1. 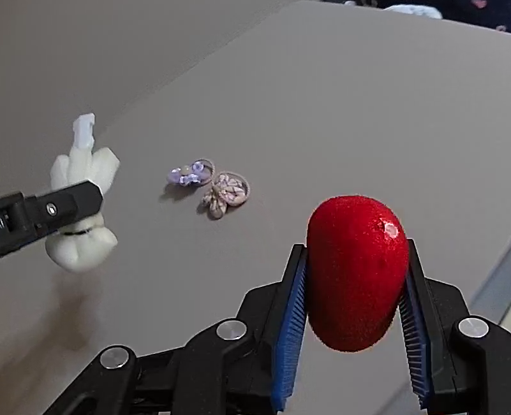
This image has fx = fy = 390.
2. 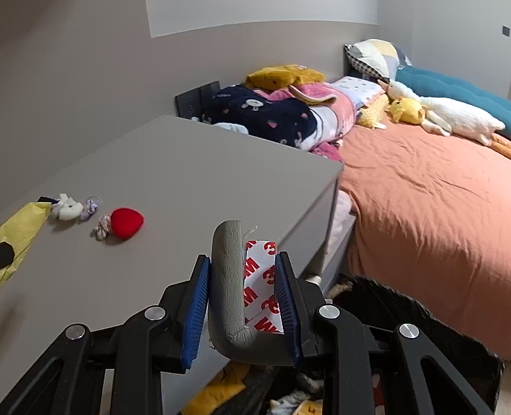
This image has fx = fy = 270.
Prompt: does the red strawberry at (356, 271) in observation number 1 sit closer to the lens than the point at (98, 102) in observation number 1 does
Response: Yes

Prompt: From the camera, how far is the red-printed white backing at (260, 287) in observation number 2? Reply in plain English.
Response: I'd say 0.117 m.

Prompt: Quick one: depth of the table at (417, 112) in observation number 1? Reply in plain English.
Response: About 0.304 m from the camera.

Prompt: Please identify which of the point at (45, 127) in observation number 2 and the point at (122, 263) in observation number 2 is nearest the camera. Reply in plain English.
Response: The point at (122, 263) in observation number 2 is nearer the lens.

